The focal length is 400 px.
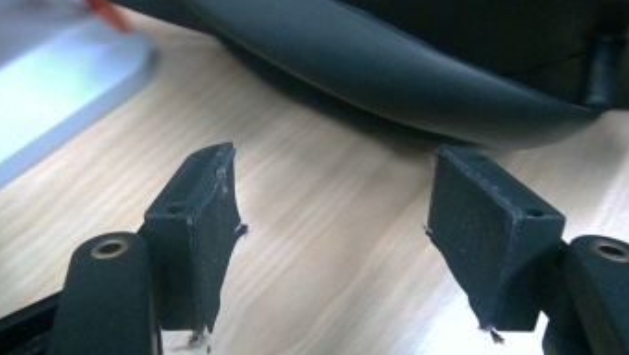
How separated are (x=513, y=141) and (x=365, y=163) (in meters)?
0.06

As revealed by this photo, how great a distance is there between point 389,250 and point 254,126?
89 mm

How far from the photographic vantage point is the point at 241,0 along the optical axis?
5.11 inches

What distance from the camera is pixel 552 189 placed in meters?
0.18

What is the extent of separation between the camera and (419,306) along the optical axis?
15.4cm

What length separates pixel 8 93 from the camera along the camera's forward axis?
204mm

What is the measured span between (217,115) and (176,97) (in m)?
0.03

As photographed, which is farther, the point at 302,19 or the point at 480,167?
the point at 302,19

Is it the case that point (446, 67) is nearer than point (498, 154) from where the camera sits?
Yes

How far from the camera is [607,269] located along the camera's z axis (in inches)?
2.57

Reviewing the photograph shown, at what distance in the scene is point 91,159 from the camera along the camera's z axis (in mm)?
192

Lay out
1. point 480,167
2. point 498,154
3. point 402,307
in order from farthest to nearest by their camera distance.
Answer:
point 498,154
point 402,307
point 480,167

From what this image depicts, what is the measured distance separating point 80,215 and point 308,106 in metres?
0.12

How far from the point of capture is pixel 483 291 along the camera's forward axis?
8.3cm

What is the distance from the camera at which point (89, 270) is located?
0.201 ft

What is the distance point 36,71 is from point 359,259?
7.90 inches

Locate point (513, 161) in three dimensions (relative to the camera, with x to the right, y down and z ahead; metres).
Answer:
(0.090, -0.007, 0.186)

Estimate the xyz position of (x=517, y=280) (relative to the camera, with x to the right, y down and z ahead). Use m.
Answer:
(0.038, 0.019, 0.077)

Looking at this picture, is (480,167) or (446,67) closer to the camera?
(480,167)

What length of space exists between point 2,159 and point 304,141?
0.14m

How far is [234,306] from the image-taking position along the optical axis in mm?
155

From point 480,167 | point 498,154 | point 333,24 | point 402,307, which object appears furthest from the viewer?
point 498,154

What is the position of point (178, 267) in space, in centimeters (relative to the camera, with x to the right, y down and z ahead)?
(-2.5, 1.6, 7.2)
